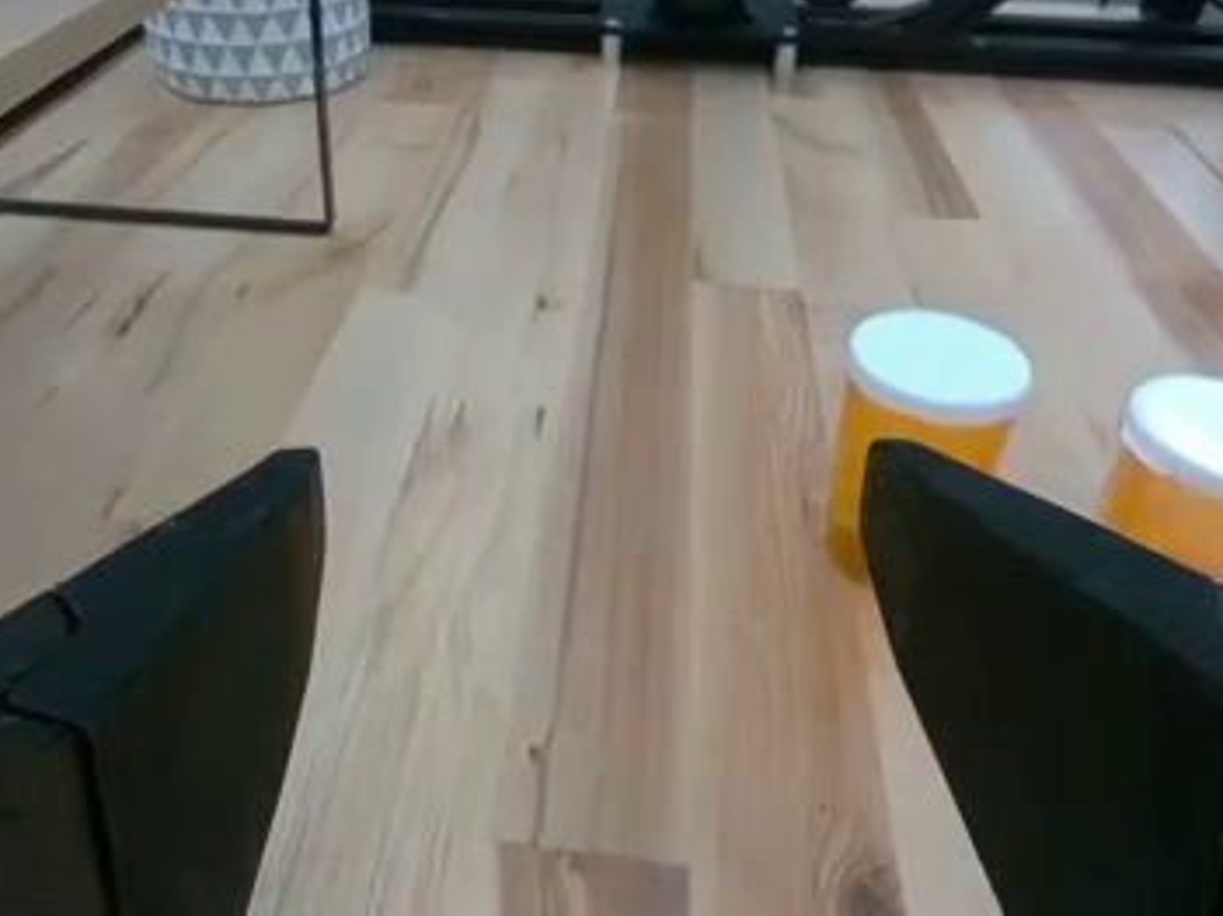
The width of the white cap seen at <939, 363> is 2 inches.
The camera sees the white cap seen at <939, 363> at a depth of 11 inches.
